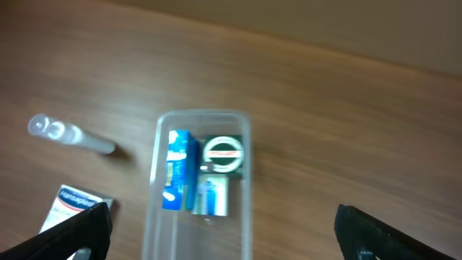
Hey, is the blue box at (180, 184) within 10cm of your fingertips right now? no
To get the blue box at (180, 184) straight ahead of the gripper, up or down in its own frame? It's down in the gripper's frame.
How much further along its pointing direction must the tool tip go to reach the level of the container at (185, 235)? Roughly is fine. Close to 8in.
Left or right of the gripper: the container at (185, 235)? I'd say left.
